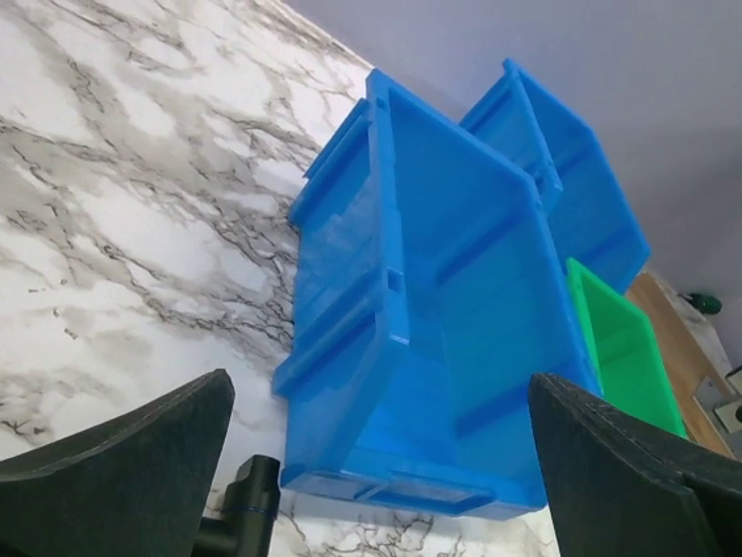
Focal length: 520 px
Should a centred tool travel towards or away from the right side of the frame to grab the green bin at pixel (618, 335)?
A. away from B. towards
B. towards
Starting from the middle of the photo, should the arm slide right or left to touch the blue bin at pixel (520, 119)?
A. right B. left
A. right
